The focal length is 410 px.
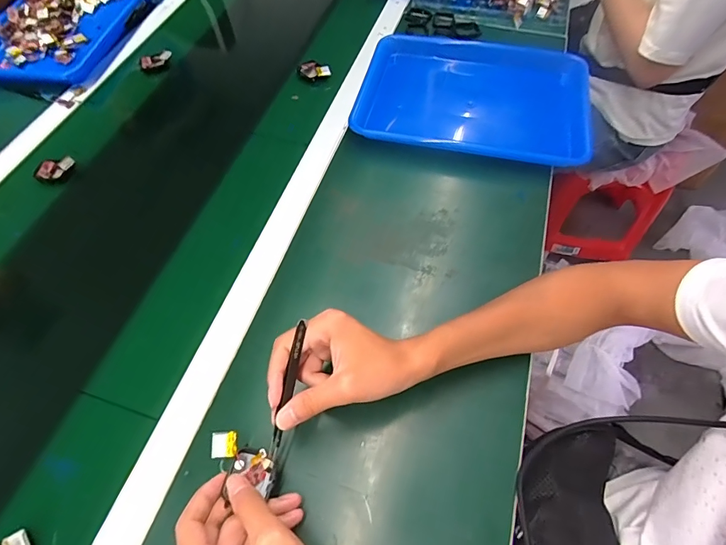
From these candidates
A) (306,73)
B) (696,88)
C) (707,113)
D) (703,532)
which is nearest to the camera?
(703,532)

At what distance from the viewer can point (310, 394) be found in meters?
0.34

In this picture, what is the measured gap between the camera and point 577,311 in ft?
1.28

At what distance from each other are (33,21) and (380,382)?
91.8 centimetres

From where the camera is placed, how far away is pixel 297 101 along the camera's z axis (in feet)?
2.17

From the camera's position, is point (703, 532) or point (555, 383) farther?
point (555, 383)

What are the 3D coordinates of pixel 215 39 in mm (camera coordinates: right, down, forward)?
(-841, -1325, 2356)

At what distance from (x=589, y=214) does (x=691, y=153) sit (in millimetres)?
388

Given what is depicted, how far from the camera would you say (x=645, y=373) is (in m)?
1.09

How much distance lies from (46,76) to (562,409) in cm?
118.2

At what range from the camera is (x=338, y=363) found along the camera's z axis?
342mm

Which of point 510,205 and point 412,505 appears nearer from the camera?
point 412,505

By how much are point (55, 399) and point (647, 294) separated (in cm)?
93.4

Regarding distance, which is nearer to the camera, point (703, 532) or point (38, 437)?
point (703, 532)

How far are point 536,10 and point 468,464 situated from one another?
0.78 m

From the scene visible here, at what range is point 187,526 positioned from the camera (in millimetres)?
290

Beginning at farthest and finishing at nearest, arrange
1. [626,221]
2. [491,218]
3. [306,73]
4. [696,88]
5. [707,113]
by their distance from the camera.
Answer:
1. [626,221]
2. [707,113]
3. [696,88]
4. [306,73]
5. [491,218]

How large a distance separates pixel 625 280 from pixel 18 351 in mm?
931

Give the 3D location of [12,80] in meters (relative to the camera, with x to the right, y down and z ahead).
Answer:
(-0.575, -0.315, 0.679)

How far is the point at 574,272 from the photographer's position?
420 millimetres

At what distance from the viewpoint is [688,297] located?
0.34 m

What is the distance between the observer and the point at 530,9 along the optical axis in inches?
29.16

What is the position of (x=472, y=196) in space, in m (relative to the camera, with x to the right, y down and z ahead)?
(0.147, -0.101, 0.553)
